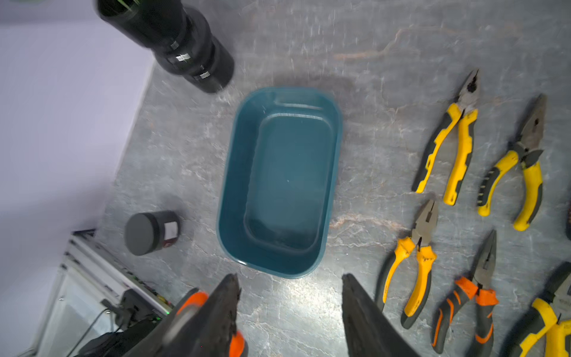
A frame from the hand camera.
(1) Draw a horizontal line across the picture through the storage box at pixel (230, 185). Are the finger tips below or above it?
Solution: below
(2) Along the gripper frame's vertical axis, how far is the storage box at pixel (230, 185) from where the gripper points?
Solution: down 6.7 cm
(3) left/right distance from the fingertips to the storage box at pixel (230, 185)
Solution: left 9.0 cm
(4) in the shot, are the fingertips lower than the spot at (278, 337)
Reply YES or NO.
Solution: NO
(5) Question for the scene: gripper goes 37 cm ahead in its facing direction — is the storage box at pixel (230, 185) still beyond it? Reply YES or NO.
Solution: NO
